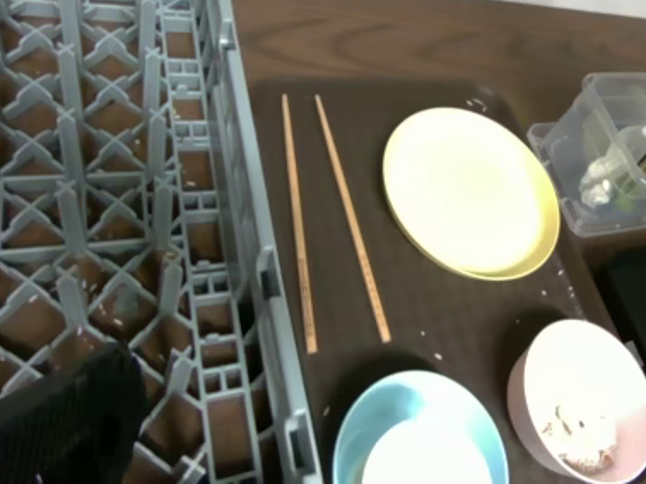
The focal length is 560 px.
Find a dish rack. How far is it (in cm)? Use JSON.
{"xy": [57, 221], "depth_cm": 37.8}
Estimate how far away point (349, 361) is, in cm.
41.1
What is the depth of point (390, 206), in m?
0.48
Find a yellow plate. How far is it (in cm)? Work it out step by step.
Pixel: (470, 194)
Edges: (399, 124), (538, 263)
Size in the image = sqrt((538 - 399)^2 + (263 - 124)^2) = 197 px
Physical size: about 18.4 cm
Depth = focal length * physical size / size in the image = 560 * 18.4 / 197 = 52.3 cm
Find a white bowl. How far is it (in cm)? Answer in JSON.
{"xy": [578, 363], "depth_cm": 46.0}
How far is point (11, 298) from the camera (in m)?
0.34
